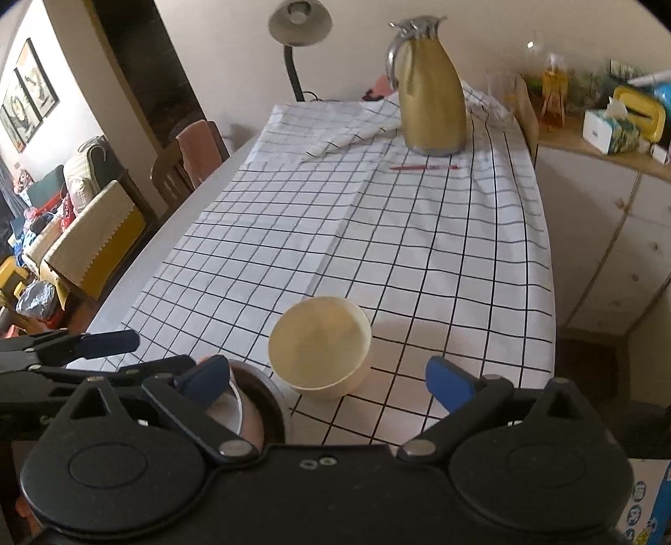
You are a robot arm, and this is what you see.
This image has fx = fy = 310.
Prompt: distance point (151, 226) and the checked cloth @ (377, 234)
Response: The distance of point (151, 226) from the checked cloth @ (377, 234) is about 2.107 m.

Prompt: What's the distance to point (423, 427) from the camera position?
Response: From the viewpoint of this photo, point (423, 427) is 0.297 m away.

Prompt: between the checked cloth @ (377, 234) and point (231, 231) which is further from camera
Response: Comparing point (231, 231) and the checked cloth @ (377, 234), the more distant object is point (231, 231).

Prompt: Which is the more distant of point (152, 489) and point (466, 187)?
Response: Of point (152, 489) and point (466, 187), the one sitting further away is point (466, 187).

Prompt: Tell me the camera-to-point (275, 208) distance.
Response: The z-distance from the camera to point (275, 208) is 0.606 m.

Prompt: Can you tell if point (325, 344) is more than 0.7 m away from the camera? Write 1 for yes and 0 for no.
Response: 0

